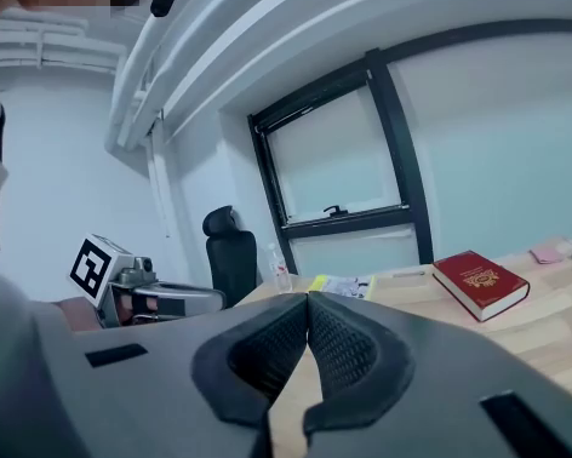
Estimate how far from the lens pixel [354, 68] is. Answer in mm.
Its depth is about 731 millimeters.
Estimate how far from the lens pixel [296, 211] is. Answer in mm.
Its depth is about 1320 millimeters.
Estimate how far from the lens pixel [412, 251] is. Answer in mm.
Its depth is about 916 millimeters.
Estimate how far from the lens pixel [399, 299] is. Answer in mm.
Its depth is about 508 millimeters.
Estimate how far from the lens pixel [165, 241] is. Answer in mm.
Its depth is about 1459 millimeters.
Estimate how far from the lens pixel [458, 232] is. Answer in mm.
Its depth is about 730 millimeters.
